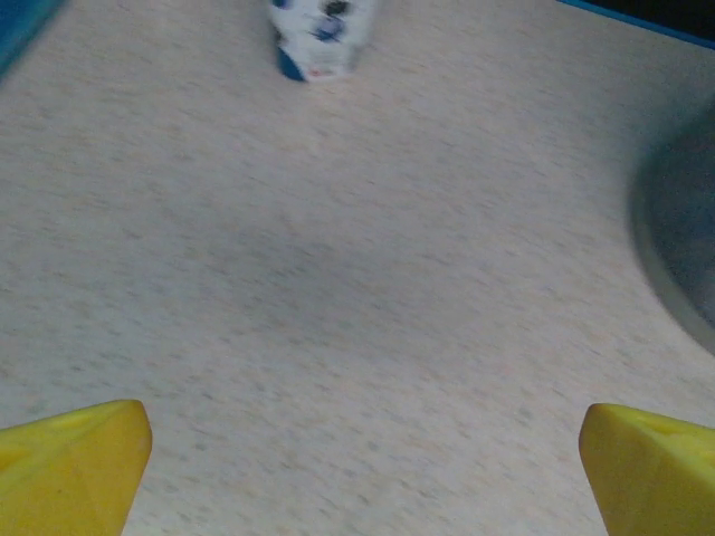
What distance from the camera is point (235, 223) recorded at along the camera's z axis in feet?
0.924

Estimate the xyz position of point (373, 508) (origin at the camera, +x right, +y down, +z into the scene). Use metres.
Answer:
(0.009, 0.127, 0.227)

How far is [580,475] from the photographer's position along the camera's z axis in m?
0.249

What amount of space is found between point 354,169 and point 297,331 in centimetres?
12.5

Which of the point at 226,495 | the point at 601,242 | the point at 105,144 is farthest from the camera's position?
the point at 601,242

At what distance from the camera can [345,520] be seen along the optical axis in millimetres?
223

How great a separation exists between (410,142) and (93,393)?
0.863 feet

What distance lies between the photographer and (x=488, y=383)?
0.263 m

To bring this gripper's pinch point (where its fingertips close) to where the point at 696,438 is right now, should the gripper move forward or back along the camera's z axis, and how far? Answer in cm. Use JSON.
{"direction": "back", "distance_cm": 2.0}

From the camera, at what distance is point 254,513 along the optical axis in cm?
21.8

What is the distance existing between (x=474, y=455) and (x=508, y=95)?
286 mm

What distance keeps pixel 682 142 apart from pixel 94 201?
0.411 meters

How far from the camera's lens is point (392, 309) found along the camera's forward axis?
27.3 cm

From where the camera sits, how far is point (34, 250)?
25.6cm

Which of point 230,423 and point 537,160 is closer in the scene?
point 230,423

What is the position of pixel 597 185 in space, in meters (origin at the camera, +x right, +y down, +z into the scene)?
(0.188, -0.064, 0.338)

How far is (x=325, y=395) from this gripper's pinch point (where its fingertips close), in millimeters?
159

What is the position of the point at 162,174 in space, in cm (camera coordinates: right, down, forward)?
(-13.0, -6.2, 28.9)

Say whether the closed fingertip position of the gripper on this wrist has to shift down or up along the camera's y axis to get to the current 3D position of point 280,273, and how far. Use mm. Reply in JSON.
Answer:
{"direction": "up", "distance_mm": 31}

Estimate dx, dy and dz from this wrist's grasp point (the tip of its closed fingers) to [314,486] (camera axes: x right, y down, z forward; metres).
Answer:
(-0.024, 0.081, 0.134)

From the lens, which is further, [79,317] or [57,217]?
[57,217]

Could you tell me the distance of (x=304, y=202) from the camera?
29.5cm

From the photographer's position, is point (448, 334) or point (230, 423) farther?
point (448, 334)

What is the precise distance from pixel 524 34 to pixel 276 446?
0.409m

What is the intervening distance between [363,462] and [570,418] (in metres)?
0.129

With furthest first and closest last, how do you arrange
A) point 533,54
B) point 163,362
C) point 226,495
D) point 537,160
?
point 533,54 > point 537,160 > point 163,362 > point 226,495

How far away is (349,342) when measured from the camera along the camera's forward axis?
26.1 cm
